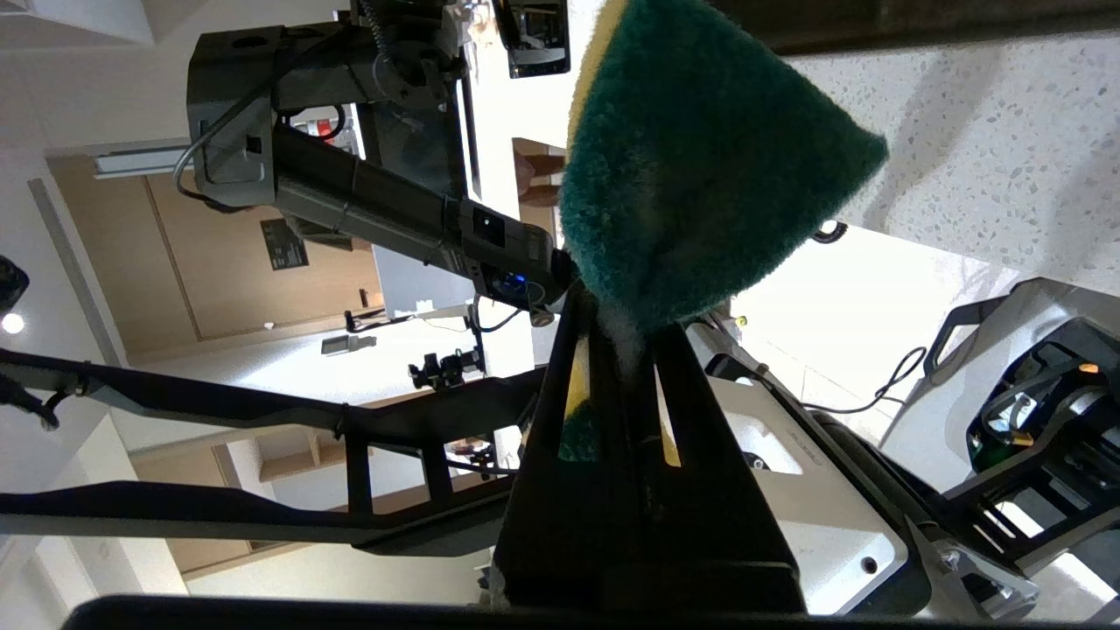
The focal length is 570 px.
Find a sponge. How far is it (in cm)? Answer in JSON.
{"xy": [721, 158], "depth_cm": 9.1}
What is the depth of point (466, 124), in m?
1.46
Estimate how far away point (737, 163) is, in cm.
9.1
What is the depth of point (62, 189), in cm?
284.0
